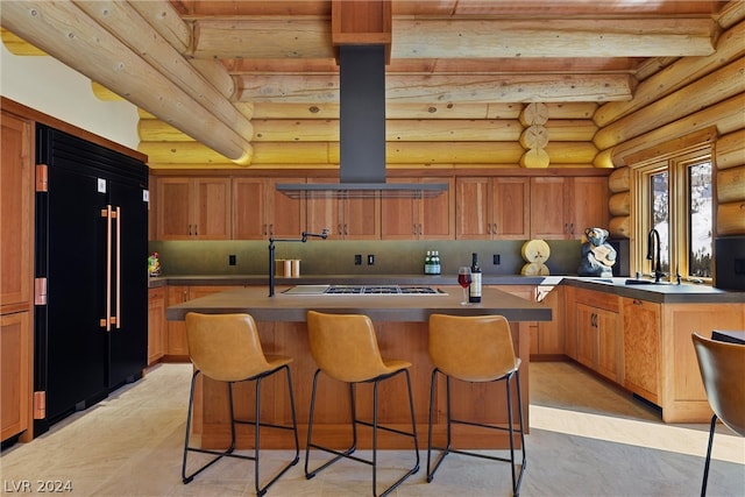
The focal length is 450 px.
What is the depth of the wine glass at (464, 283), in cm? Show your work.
Opposite edges: (463, 266), (463, 304)
Actual span ≈ 24.2 cm
Apparent span = 304 − 266 = 38 px
Depth = focal length × actual span / apparent span = 450 × 24.2 / 38 = 286.6 cm
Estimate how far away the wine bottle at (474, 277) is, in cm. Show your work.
Opposite edges: (475, 252), (475, 303)
Actual span ≈ 32.6 cm
Apparent span = 303 − 252 = 51 px
Depth = focal length × actual span / apparent span = 450 × 32.6 / 51 = 287.6 cm
